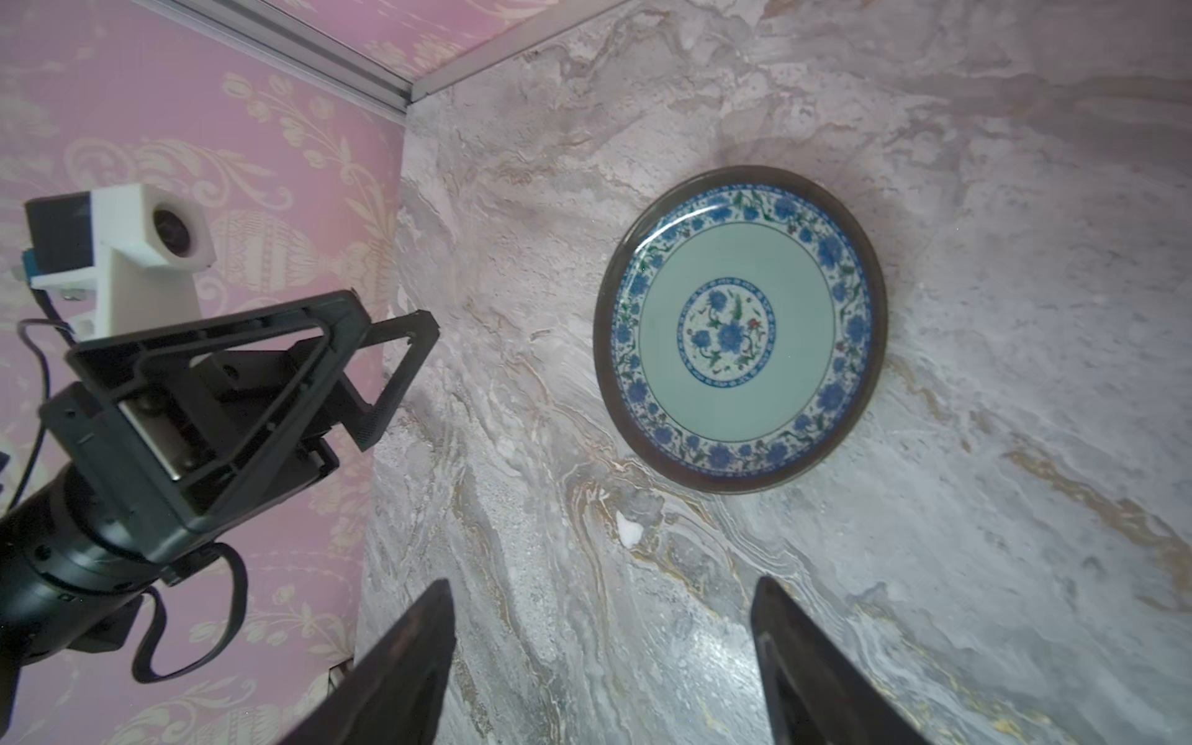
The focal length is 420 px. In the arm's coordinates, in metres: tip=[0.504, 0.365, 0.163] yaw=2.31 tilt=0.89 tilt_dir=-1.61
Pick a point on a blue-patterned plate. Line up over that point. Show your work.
Blue-patterned plate: pixel (742, 290)
Spot straight below the gripper: (790, 500)
Offset right in the image ≈ -0.016 m
Offset up in the image ≈ 0.097 m
Image right, in the arm's axes = (cos(yaw), sin(yaw)) = (cos(2.31), sin(2.31)) = (-0.674, 0.739)
Image up, in the arm's axes = (-sin(yaw), cos(yaw)) = (-0.739, -0.674)
Move = offset right × image right + offset up × image up = -0.016 × (-0.674, 0.739) + 0.097 × (-0.739, -0.674) = (-0.061, -0.077) m
New position = tip + move = (0.504, 0.365) + (-0.061, -0.077) = (0.443, 0.288) m
Length of the move = √((-0.061)² + (-0.077)²) = 0.098 m
Already lined up (within 0.02 m)? 0.098 ≥ 0.02, so no
